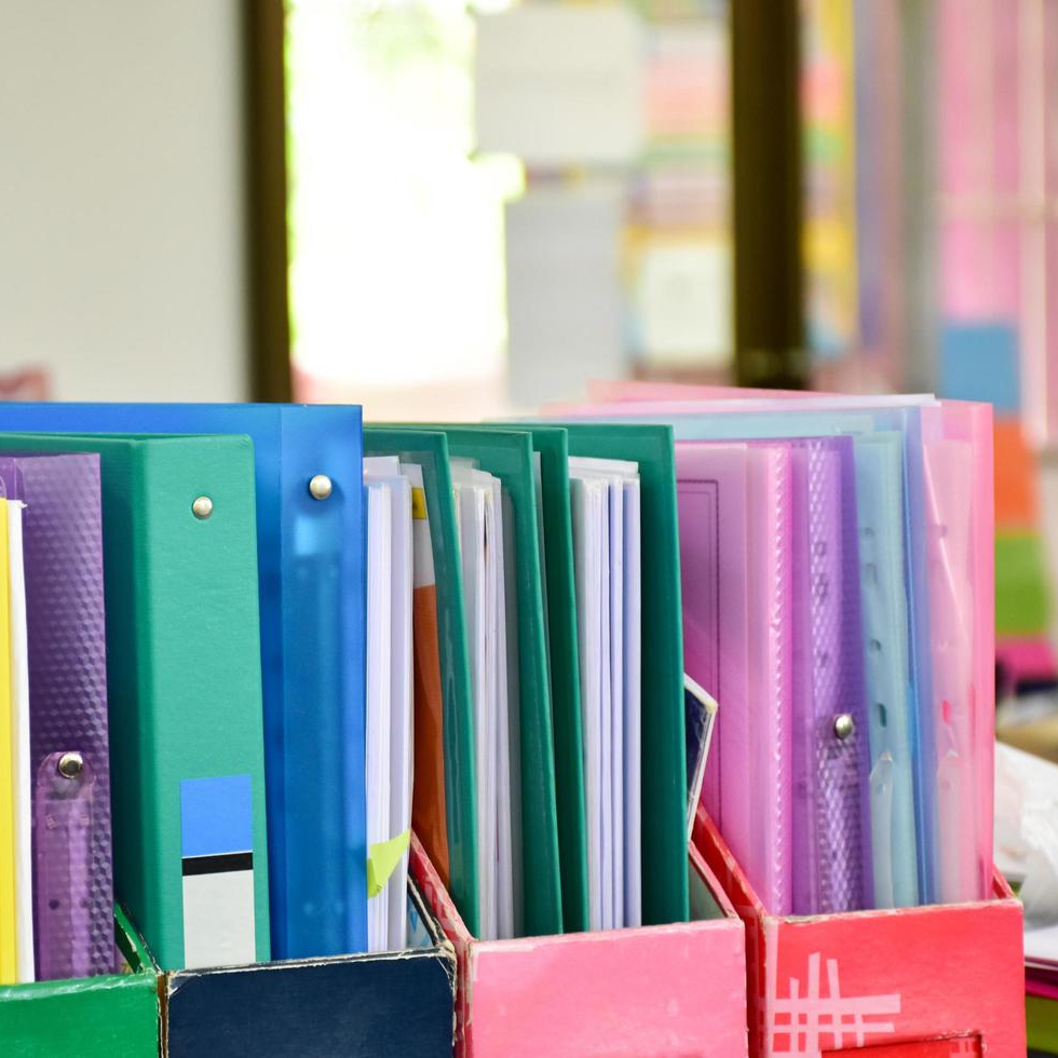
- the blurred poster on wall at pixel (564, 290) major axis length: 0.29 m
- the blurred poster on wall at pixel (564, 290) vs the transparent plastic folder at pixel (288, 636) farther: The blurred poster on wall
- the pink translucent folder at pixel (938, 592) z-depth: 1.47 m
- measured distance the blurred poster on wall at pixel (564, 290) to the transparent plastic folder at pixel (288, 636): 2.37 m
